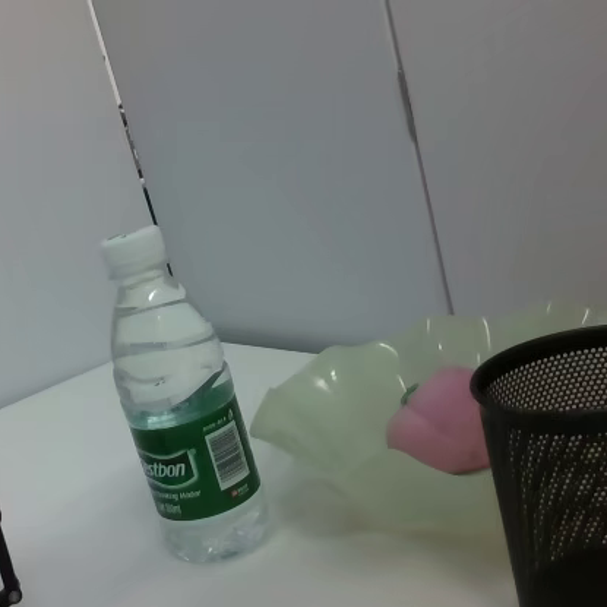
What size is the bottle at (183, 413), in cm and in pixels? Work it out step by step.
Physical span ≈ 17.7 cm
Endpoints: (128, 234), (227, 557)
Span in the image = sqrt((227 - 128)^2 + (557 - 234)^2) = 338 px
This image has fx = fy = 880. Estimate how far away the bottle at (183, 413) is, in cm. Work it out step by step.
Distance from the camera = focal length * physical span / span in the image = 880 * 17.7 / 338 = 46.1 cm
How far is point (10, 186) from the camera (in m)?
0.89
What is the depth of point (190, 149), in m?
0.85
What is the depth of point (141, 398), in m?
0.45
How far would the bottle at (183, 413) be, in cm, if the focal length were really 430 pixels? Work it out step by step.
Distance from the camera = focal length * physical span / span in the image = 430 * 17.7 / 338 = 22.5 cm
